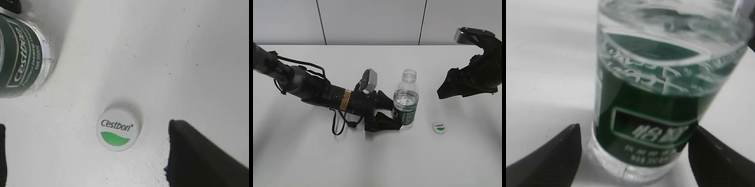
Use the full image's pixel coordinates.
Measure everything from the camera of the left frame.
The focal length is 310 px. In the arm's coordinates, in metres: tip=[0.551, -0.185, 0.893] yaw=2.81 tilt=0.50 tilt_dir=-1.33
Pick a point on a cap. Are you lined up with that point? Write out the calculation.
Cap: at (120, 127)
Spot straight below the gripper: (127, 114)
Error right in the image ≈ -0.005 m
Error up in the image ≈ -0.009 m
Image right, in the arm's axes = (cos(yaw), sin(yaw)) = (cos(2.81), sin(2.81)) = (-0.946, 0.326)
Image up, in the arm's axes = (-sin(yaw), cos(yaw)) = (-0.326, -0.946)
Move = error right * image right + error up * image up = -0.005 * (-0.946, 0.326) + (-0.009) * (-0.326, -0.946) = (0.008, 0.007) m
New position = tip + move = (0.551, -0.185) + (0.008, 0.007) = (0.559, -0.178) m
Distance to move = sqrt(0.008^2 + 0.007^2) = 0.011 m
Lined up (within 0.02 m)? 0.011 < 0.02, so yes
